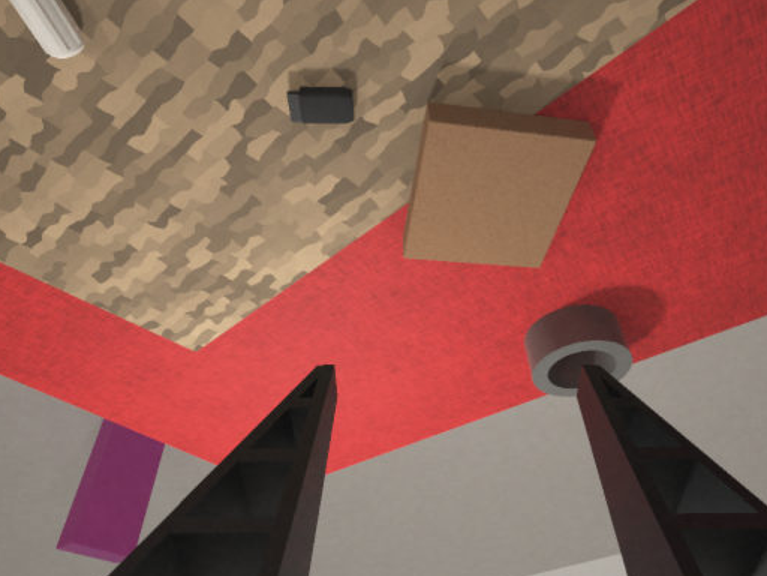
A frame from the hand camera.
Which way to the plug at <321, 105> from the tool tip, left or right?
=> Left, that's it.
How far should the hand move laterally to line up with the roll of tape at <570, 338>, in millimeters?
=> Probably 140 mm right.
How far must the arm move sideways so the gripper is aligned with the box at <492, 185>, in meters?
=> Close to 0.043 m right.
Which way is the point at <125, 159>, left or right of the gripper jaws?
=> From what I can see, left.
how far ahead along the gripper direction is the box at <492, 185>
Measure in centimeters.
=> That'd be 29.3 cm.
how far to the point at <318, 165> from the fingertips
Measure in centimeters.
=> It measures 32.7 cm.
